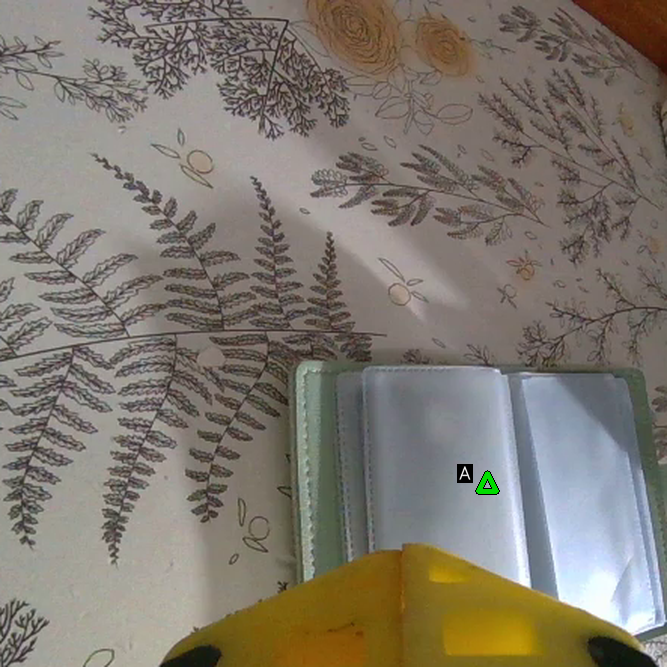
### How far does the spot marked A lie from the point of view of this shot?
About 17.8 cm.

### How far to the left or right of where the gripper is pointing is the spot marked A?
Right by 2.7 cm.

